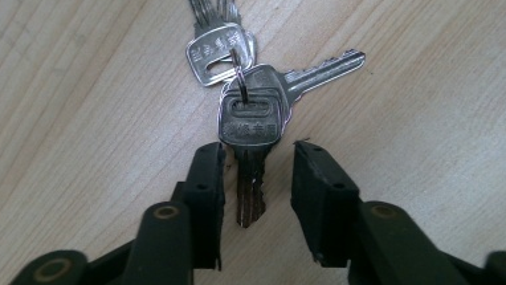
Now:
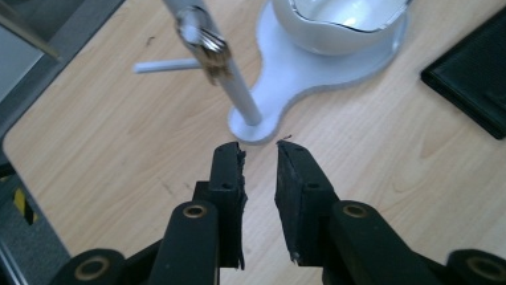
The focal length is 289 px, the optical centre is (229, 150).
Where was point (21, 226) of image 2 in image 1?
out of view
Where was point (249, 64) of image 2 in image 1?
out of view
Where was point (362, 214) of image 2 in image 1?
on the gripper
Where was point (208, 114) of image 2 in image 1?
out of view
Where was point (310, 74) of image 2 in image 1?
out of view
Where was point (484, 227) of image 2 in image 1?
out of view
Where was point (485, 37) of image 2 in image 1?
out of view
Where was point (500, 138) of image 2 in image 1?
out of view
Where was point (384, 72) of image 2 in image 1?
out of view
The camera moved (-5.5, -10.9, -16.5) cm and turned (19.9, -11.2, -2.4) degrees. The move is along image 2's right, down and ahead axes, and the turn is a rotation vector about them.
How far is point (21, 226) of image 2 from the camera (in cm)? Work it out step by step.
Match in image 1: out of view, so can't triangulate
Depth by eye ≈ 117.0 cm
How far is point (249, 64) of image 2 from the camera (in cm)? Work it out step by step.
Match in image 1: out of view, so can't triangulate
Depth by eye ≈ 36.3 cm
